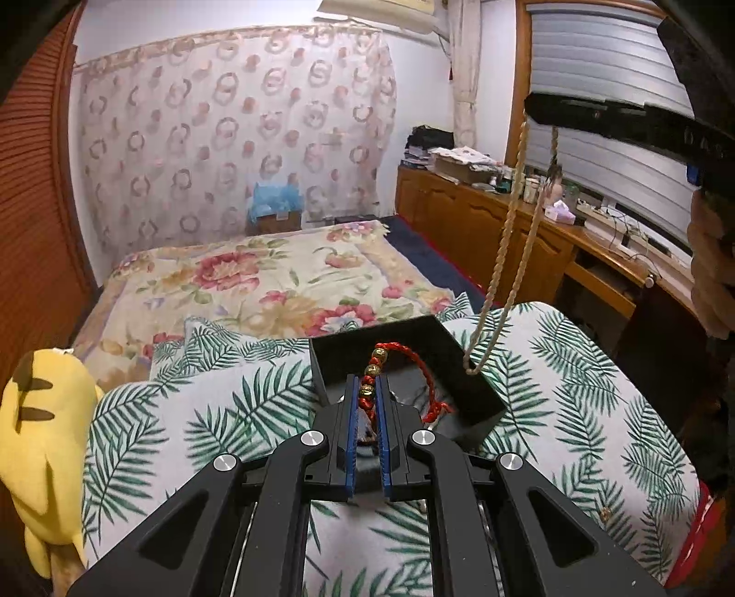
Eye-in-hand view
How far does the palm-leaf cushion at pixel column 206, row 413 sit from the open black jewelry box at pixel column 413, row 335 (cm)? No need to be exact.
About 22 centimeters.
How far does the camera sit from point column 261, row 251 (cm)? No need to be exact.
112 centimeters from the camera.
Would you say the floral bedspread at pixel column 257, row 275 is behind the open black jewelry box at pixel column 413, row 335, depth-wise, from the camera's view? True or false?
True.
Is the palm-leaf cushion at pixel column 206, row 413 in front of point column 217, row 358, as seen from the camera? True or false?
True.
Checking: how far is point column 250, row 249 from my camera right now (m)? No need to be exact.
Maybe 1.13 meters.
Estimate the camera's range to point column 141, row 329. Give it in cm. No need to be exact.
66 centimeters.
